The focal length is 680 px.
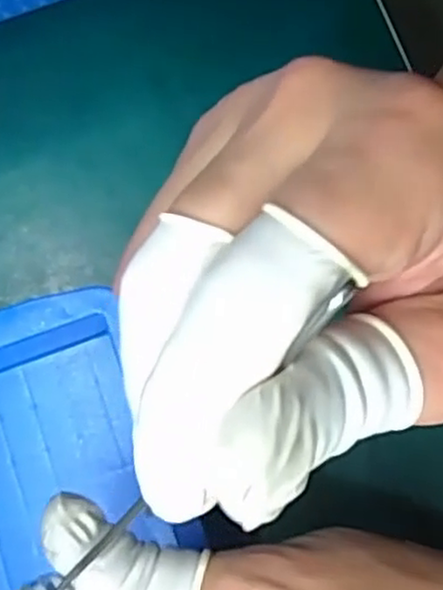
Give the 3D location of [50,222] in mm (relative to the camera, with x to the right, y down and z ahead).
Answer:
(-68, -29, 265)

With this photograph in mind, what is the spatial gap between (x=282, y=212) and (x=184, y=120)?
0.181m

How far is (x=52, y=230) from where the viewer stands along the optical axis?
0.264 meters

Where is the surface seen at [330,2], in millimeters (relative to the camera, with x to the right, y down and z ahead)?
(44, -118, 265)

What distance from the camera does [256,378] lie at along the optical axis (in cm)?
10.4

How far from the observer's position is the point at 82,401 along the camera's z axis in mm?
255

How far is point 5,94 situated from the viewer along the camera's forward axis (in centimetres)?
26.0

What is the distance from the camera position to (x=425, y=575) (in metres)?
0.167

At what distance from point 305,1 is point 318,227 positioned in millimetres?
195

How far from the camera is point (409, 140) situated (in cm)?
10.7

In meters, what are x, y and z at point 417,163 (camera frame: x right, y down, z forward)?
(0.031, -0.021, 0.108)

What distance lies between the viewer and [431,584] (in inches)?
6.51

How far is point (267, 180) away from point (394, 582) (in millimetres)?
100

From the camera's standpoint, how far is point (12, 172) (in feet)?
0.868

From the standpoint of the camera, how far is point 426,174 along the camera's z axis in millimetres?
109
